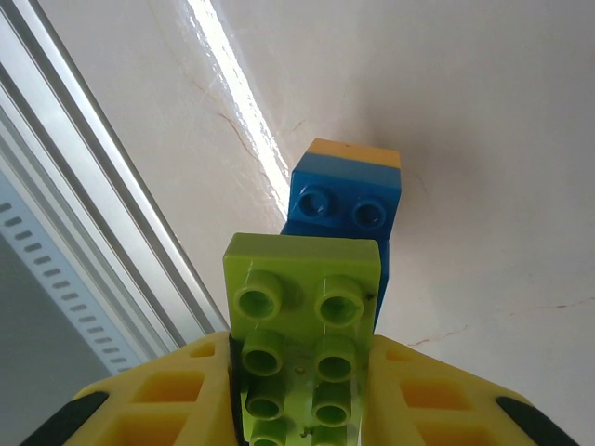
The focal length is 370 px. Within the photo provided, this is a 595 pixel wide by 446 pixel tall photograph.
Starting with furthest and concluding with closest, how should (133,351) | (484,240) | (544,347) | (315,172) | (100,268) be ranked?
(133,351) → (100,268) → (544,347) → (484,240) → (315,172)

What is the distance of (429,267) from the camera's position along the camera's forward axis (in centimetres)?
19.5

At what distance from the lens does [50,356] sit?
32.1 cm

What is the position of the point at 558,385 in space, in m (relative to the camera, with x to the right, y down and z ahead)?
(0.153, 0.095, 0.211)

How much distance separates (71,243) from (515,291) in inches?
10.84

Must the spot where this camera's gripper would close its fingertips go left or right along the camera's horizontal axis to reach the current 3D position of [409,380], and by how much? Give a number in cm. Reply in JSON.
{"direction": "right", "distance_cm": 2.1}

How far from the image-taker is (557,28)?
137 mm

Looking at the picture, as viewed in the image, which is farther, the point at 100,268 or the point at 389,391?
the point at 100,268

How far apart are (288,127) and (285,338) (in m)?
0.12

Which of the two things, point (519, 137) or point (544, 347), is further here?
point (544, 347)

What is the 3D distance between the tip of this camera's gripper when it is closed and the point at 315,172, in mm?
49

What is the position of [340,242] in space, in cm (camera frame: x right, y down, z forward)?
(1.0, 0.4, 7.8)

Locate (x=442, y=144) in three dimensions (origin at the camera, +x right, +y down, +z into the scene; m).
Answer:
(0.066, -0.036, 0.165)

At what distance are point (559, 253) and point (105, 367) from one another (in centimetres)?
33.7

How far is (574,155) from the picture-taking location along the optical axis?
0.15 metres

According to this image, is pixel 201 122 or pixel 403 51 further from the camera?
pixel 201 122

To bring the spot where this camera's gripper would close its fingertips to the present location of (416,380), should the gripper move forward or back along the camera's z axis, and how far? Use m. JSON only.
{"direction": "back", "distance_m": 0.024}

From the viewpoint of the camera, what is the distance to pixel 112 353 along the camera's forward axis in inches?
11.61

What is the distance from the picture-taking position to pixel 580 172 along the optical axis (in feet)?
0.52

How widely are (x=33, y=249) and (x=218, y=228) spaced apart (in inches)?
5.84

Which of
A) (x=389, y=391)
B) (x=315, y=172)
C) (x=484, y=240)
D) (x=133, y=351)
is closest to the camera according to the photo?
(x=389, y=391)

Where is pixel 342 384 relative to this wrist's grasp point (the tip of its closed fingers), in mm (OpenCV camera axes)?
(9, 3, -12)

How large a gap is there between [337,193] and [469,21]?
0.10 metres

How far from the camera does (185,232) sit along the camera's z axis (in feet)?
0.73

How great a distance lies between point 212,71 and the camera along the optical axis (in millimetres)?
173

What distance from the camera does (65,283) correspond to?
267 millimetres

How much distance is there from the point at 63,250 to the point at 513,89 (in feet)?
0.92
